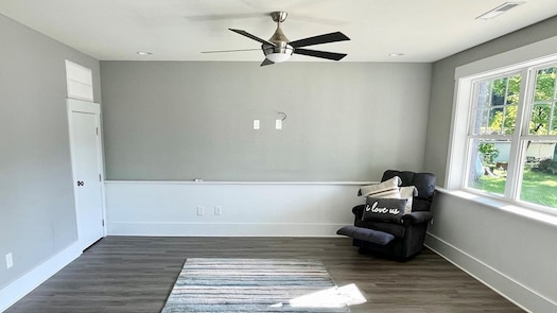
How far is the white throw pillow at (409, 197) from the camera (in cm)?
425.4
